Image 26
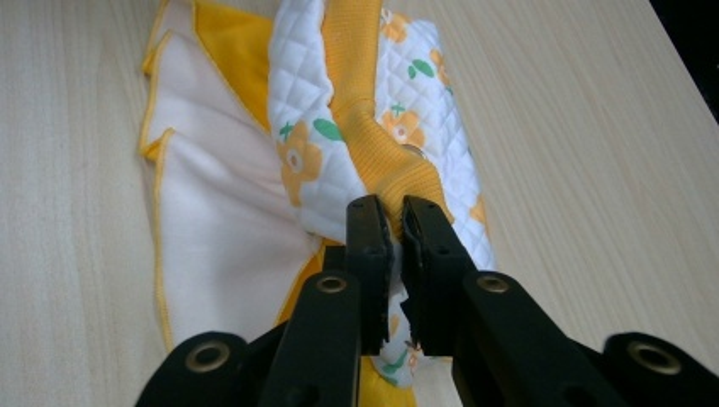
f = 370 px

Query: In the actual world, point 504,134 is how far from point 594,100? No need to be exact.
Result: 120mm
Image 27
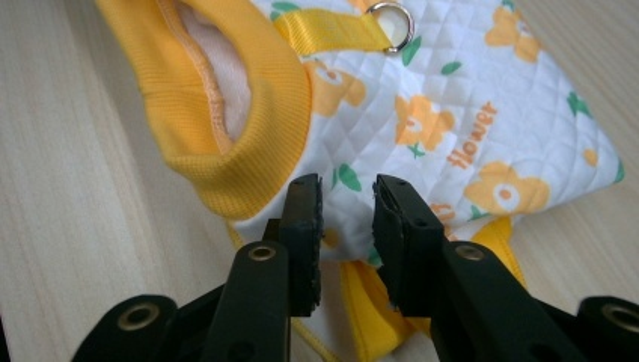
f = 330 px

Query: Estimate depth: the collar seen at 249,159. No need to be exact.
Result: 84mm
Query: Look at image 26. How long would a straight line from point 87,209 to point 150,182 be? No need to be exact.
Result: 27mm
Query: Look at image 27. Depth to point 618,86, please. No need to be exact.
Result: 190mm
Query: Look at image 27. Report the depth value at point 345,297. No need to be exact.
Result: 103mm
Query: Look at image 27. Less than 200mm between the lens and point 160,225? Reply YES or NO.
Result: YES
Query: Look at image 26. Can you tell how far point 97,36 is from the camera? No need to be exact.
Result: 186mm
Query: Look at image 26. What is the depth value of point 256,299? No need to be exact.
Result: 174mm
